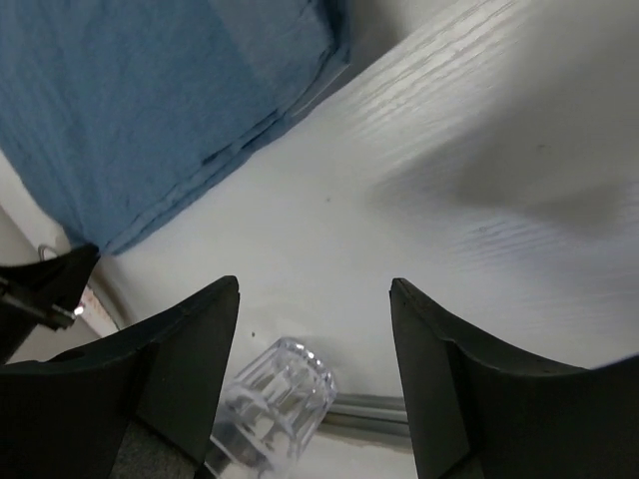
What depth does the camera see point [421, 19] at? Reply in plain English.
The distance from the camera to point [421, 19] is 128 mm.

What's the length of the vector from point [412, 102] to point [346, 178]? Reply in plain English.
The straight-line distance between point [412, 102] and point [346, 178] is 49 mm.

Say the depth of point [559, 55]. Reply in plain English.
From the lens, point [559, 55] is about 112 mm away.

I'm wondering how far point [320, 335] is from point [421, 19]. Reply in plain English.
A straight line from point [421, 19] to point [320, 335] would be 202 mm long.

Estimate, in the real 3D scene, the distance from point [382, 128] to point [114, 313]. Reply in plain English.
The distance separating point [382, 128] and point [114, 313] is roughly 554 mm.

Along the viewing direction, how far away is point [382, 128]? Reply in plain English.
Looking through the camera, point [382, 128] is about 158 mm away.

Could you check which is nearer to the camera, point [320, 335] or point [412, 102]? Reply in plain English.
Comparing point [320, 335] and point [412, 102], the smaller distance from the camera belongs to point [412, 102].

